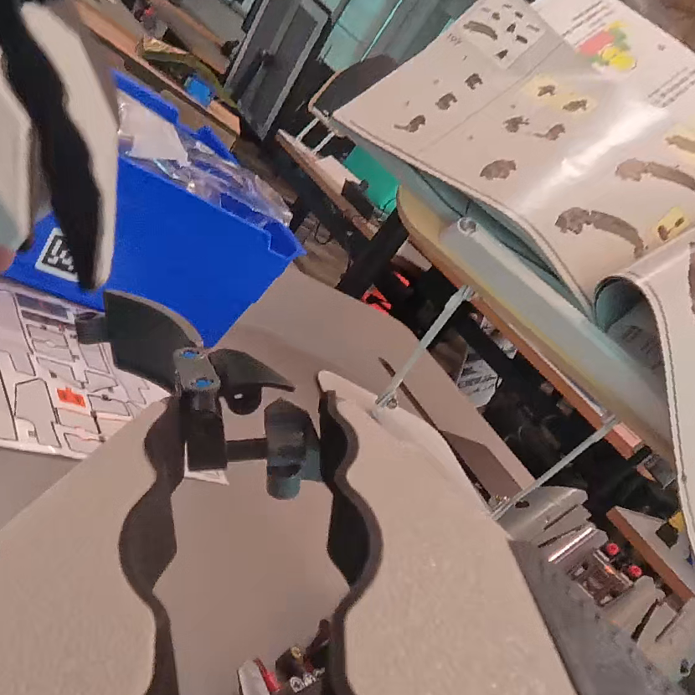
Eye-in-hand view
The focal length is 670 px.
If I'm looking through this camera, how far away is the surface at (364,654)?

Approximately 7.2 centimetres.

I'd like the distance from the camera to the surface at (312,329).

72.6 centimetres or so.

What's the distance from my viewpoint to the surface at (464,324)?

Depth: 258.4 centimetres.

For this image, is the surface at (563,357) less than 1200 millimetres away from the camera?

yes

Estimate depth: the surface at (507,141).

Roughly 55.5 centimetres.

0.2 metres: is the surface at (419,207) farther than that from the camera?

yes

